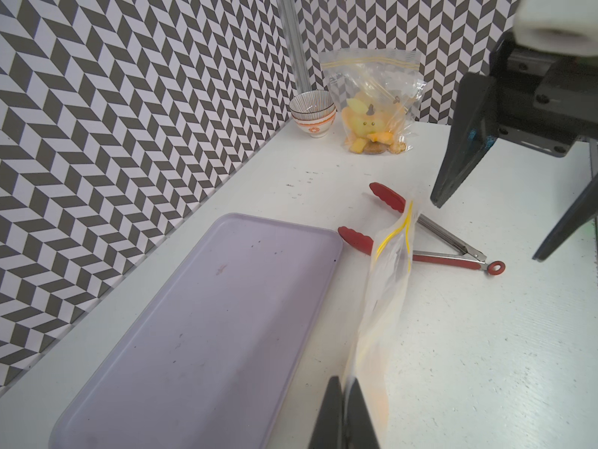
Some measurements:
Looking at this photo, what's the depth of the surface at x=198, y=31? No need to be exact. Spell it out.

Fifty-four centimetres.

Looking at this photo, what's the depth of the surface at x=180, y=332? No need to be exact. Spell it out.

Thirty-eight centimetres.

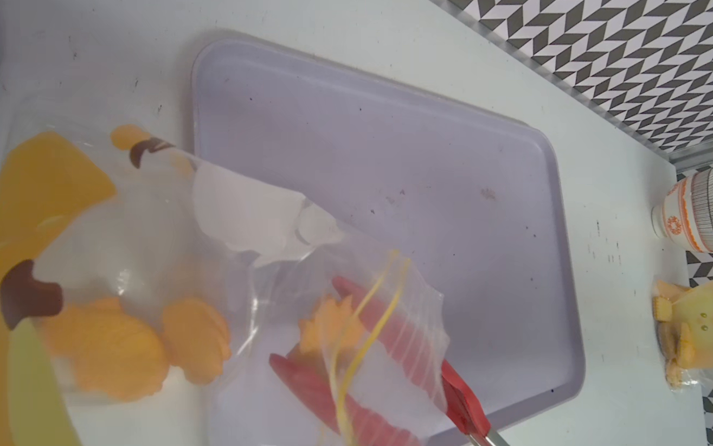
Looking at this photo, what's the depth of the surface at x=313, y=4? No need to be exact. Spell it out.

Thirty centimetres.

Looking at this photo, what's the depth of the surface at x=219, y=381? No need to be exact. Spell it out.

Nineteen centimetres.

